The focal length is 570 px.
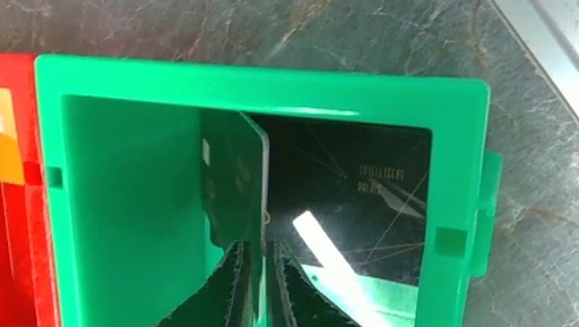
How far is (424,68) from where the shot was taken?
0.643ft

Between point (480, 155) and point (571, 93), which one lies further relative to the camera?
point (571, 93)

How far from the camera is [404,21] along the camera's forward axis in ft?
0.639

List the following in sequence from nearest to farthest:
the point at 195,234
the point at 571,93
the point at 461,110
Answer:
the point at 461,110, the point at 571,93, the point at 195,234

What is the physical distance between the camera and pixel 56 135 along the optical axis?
0.159 m

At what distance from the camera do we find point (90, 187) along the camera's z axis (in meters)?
0.169

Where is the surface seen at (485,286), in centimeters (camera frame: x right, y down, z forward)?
(7.0, 4.4, 20.6)

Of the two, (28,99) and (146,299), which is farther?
(146,299)

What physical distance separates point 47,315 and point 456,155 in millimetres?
138

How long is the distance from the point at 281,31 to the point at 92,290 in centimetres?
11.2

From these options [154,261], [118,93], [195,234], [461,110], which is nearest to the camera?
[461,110]

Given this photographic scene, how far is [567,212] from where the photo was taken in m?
0.190

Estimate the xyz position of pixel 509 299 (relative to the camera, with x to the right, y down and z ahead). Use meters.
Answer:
(0.078, 0.049, 0.204)

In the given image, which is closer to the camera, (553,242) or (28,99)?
(28,99)

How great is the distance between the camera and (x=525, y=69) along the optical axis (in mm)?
185

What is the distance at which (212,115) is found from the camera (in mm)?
208

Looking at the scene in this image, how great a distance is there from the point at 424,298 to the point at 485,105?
0.046 metres

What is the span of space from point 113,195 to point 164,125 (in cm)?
3.2

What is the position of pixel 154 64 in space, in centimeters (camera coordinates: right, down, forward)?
(-3.4, -2.5, 14.4)

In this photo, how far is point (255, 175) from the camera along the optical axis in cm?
18.4

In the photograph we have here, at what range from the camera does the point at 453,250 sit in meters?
0.126

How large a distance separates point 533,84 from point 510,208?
0.042 m

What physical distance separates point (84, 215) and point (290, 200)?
7.2 centimetres
